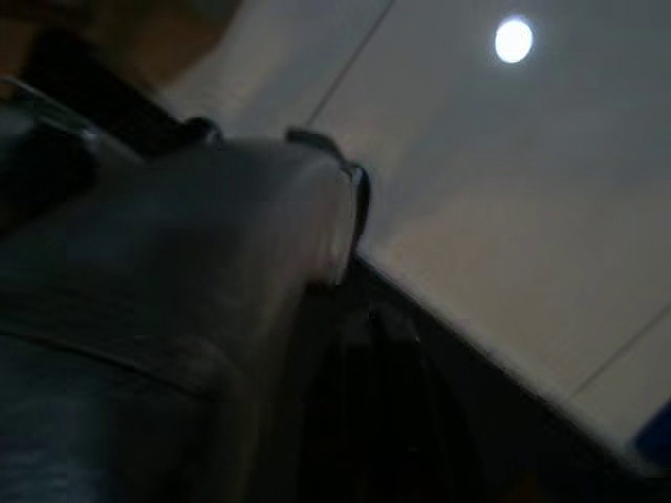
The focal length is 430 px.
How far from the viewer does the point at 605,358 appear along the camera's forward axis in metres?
0.614

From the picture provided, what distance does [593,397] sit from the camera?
624 mm

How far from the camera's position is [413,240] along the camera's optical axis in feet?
2.048

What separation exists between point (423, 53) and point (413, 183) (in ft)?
0.600

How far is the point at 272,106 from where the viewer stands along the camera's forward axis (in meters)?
0.620

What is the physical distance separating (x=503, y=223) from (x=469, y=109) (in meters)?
0.171

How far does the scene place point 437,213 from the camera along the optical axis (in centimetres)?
61.2

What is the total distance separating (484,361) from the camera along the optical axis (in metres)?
0.629

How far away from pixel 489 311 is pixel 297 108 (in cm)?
41.3

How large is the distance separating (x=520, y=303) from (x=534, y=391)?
139mm

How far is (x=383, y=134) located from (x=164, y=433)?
600mm

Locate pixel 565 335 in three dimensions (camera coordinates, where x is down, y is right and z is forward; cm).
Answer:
(13.7, 33.4, 61.4)

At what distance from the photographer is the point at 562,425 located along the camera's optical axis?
63.1 centimetres

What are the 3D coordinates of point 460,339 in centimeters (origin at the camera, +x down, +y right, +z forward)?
(14.4, 18.4, 63.0)

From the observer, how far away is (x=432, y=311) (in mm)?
632

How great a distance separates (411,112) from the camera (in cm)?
61.2

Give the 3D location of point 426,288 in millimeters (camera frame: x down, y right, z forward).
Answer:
(68, 132, 630)

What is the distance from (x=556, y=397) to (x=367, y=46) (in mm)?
587
